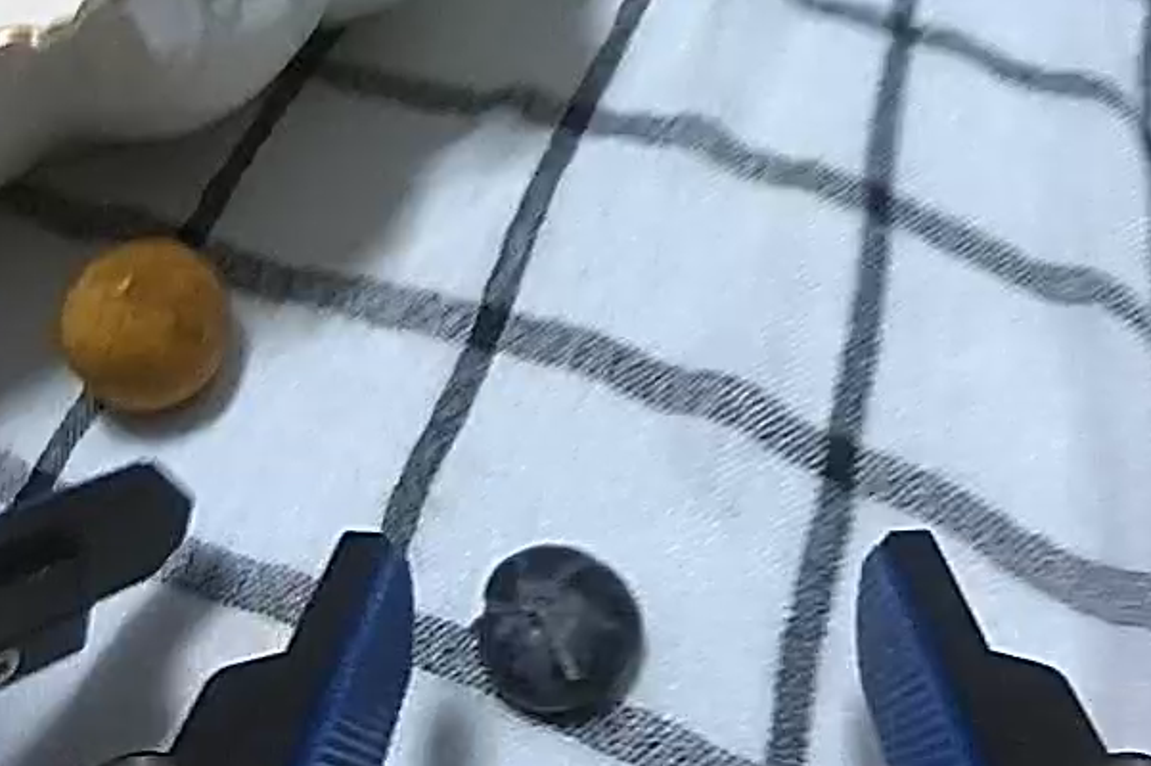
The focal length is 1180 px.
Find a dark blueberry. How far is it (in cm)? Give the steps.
Location: (554, 625)
Edges: (480, 610), (641, 661)
Size in the image = √((641 - 480)² + (661 - 610)²) = 169 px
True size ≈ 2.1 cm
Distance from the camera = focal length × true size / size in the image = 1180 × 2.1 / 169 = 14.7 cm
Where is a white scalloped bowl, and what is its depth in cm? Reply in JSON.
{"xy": [232, 14], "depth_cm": 16.3}
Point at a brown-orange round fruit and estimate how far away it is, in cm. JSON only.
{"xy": [144, 324], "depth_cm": 16.4}
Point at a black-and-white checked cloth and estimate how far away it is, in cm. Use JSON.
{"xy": [1000, 263], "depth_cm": 19.4}
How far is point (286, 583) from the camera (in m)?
0.157
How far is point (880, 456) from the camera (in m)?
0.169
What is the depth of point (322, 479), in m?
0.169
